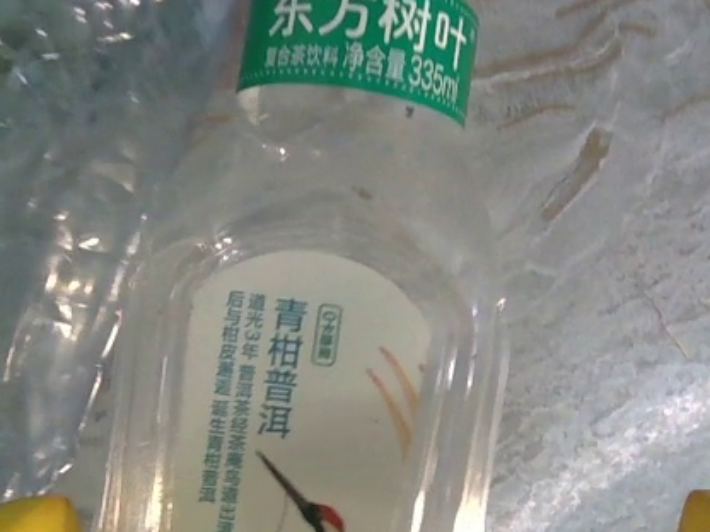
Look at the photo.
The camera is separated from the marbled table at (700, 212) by 14.8 centimeters.
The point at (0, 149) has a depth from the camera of 9.4 centimeters.
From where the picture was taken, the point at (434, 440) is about 8.7 centimeters away.
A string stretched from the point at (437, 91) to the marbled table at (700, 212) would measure 8.0 centimeters.
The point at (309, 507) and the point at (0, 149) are 6.5 centimeters apart.
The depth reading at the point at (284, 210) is 9.0 centimeters.
